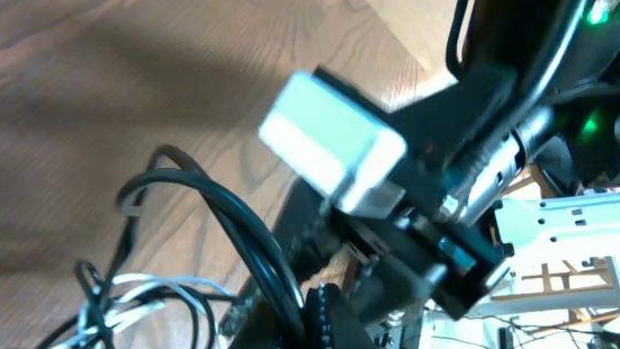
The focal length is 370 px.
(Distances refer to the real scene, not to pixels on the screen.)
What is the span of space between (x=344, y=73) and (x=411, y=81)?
0.237 m

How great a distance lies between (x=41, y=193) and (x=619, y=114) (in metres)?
0.354

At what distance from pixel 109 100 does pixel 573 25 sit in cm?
33.7

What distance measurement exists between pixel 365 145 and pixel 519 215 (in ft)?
1.041

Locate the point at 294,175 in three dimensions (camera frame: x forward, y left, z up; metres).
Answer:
(0.449, 0.019, -0.001)

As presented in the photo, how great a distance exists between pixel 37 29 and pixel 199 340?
0.297 metres

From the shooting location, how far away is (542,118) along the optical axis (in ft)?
0.582

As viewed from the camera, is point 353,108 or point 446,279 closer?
point 353,108

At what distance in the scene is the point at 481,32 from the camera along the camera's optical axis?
143 millimetres

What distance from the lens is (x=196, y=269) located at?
322 millimetres

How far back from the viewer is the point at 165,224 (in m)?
0.319

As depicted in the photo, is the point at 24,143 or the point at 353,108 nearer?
the point at 353,108

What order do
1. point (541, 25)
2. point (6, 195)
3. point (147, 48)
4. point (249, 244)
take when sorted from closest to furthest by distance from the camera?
point (249, 244) → point (541, 25) → point (6, 195) → point (147, 48)

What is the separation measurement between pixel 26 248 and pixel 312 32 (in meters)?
0.492

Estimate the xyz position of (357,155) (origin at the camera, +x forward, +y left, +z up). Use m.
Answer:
(0.092, -0.012, 0.005)

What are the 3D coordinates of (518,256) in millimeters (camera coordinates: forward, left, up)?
(335, -190, -75)

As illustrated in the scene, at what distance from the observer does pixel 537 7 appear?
120mm

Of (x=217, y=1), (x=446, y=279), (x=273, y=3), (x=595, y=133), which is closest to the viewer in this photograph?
(x=446, y=279)

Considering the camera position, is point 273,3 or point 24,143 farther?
point 273,3

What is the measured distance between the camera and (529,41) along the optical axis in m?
0.128

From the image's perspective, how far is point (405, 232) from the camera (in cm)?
14.5

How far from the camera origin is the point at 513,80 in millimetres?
138

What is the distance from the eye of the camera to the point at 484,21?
13.9 cm
